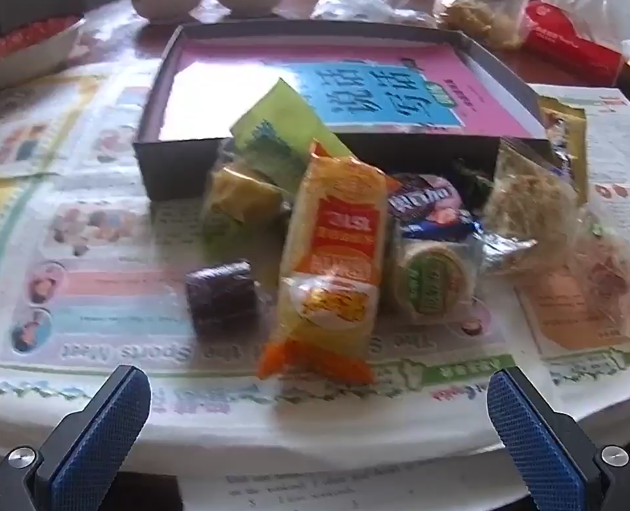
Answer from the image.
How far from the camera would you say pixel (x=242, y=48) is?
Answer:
~35.7 cm.
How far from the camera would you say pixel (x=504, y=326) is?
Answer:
~18.2 cm.
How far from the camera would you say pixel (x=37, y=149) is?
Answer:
~25.2 cm.
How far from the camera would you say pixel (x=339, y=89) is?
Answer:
~31.0 cm.
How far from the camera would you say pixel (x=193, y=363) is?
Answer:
~16.0 cm.
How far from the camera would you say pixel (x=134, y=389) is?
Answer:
~9.9 cm.
